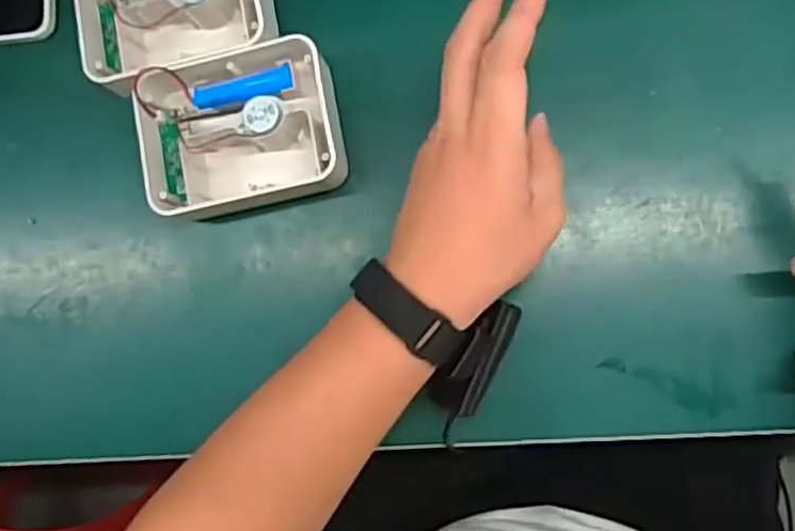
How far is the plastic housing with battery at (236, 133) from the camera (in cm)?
46.8
